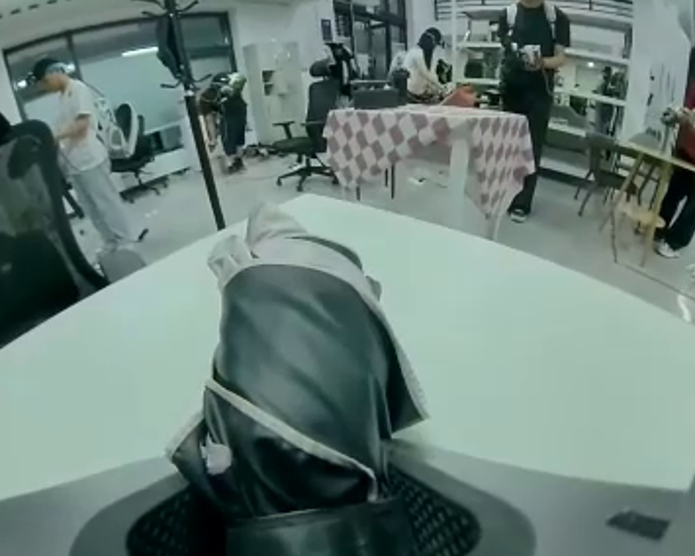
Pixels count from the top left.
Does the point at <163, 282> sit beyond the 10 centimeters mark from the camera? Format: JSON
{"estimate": true}
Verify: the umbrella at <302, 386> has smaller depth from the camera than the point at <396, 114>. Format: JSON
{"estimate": true}
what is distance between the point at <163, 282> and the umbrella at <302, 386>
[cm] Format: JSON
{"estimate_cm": 20.0}
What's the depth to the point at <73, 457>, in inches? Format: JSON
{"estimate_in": 3.7}
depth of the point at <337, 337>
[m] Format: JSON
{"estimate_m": 0.100}
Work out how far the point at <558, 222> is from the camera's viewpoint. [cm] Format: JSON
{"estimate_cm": 221.4}
